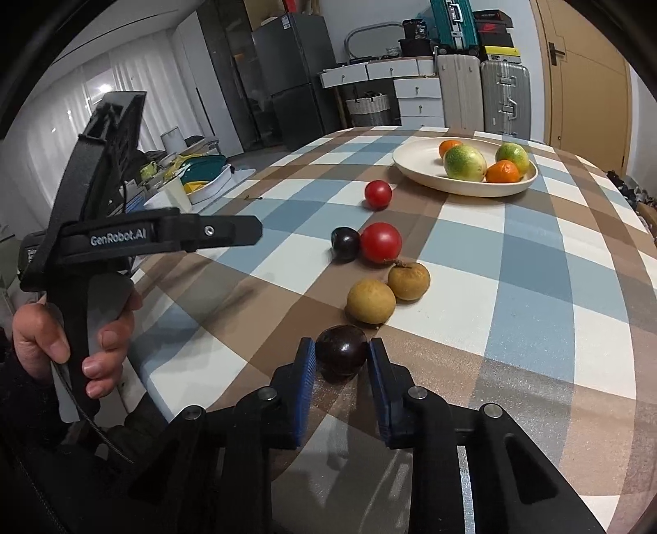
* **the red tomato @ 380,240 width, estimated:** 3 centimeters
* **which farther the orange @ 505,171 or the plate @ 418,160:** the plate
